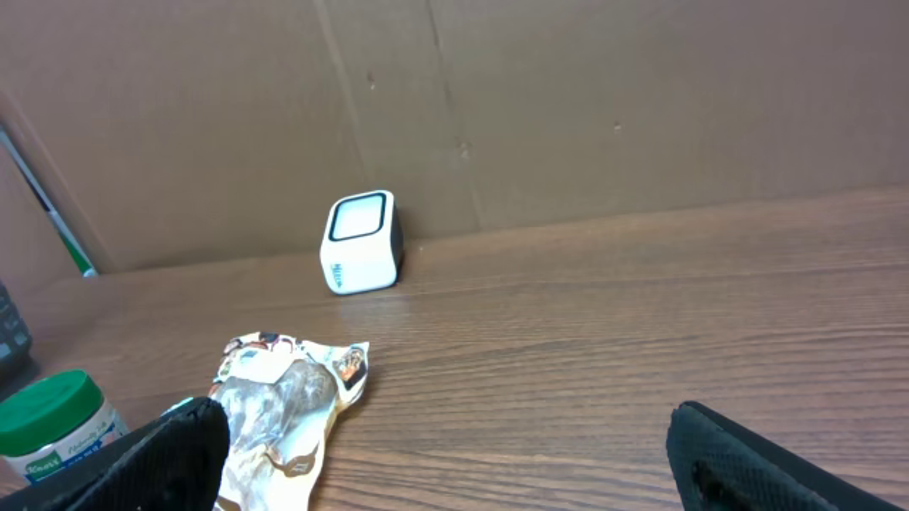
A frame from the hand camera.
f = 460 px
If I'm looking through this camera, how far away is the green-lidded jar near x=61, y=420? Measure in inches. 12.9
The gripper needs to line up with the green-lidded jar near x=61, y=420; what side-to-side move does that take? Measure in inches. Positive means right. -11.1
